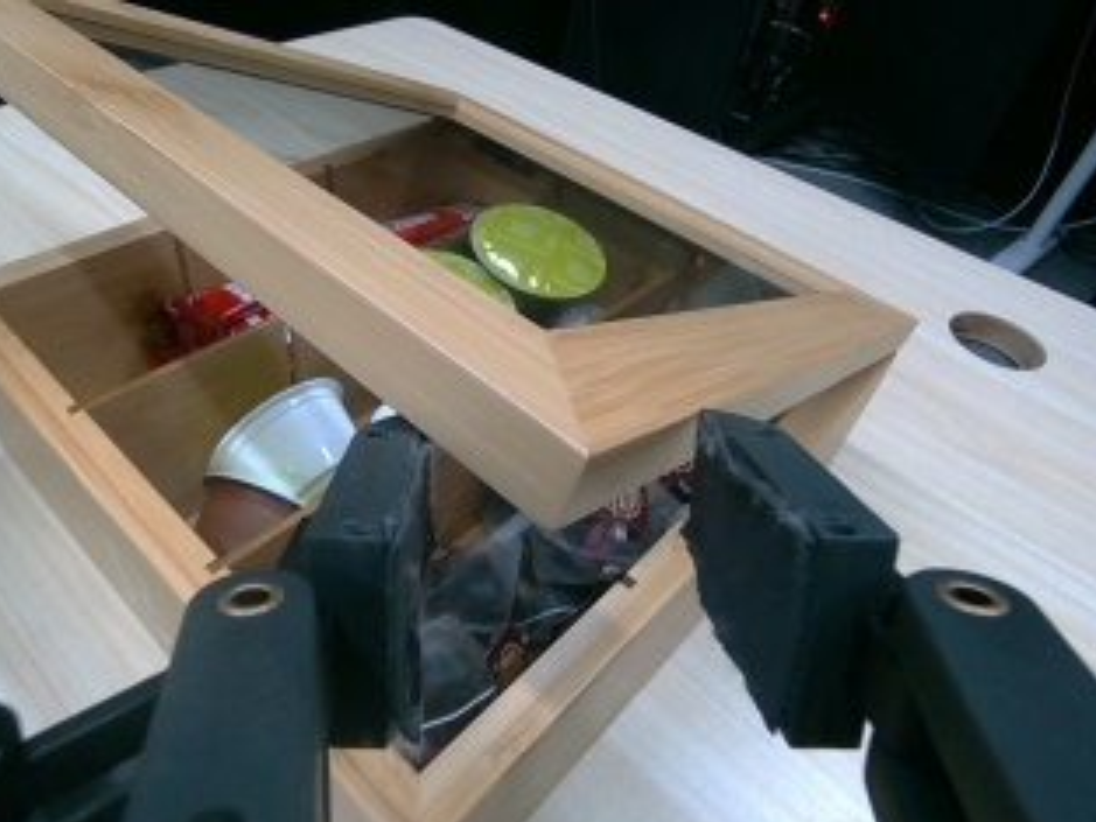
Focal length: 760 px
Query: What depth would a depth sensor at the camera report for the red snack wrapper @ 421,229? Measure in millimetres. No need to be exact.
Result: ~317 millimeters
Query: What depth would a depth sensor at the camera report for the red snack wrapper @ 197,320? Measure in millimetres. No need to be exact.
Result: ~274 millimeters
